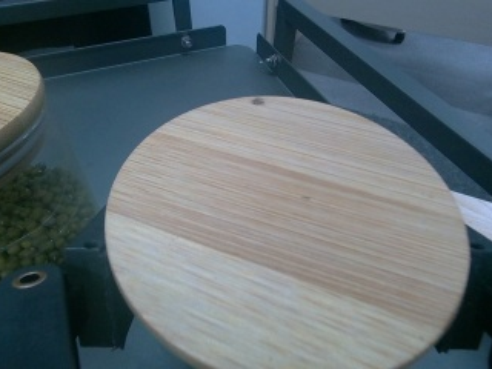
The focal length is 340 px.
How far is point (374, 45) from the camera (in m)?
1.814
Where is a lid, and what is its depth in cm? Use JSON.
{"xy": [286, 223], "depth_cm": 7.3}
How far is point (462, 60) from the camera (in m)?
1.670
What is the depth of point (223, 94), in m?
0.255
